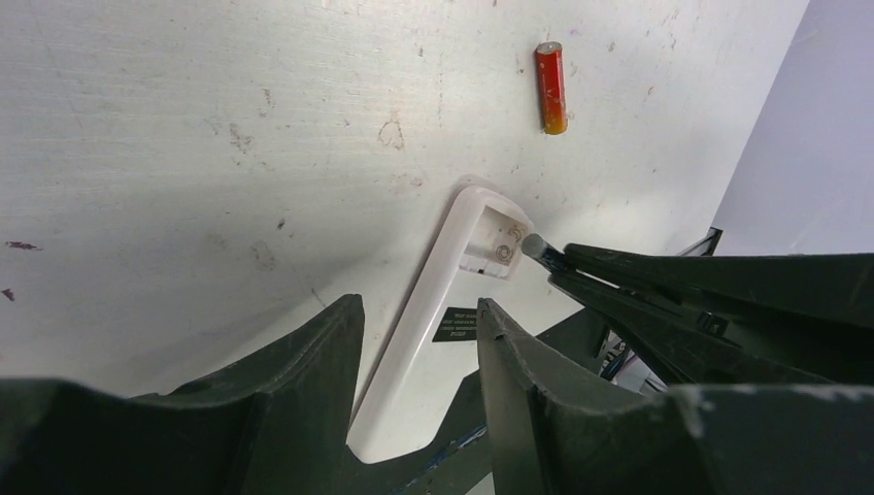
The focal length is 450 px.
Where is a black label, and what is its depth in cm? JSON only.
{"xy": [457, 330], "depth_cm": 20.4}
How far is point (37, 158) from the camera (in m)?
0.090
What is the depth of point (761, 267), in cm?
14.1
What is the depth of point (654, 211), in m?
0.415
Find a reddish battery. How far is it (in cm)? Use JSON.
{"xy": [547, 54], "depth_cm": 18.9}
